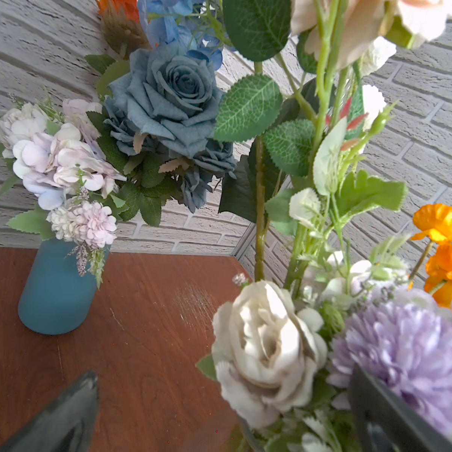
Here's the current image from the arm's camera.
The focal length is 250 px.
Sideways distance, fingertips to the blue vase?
Looks like 232 millimetres to the left.
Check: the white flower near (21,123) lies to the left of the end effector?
yes
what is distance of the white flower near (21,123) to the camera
That's 237 millimetres.
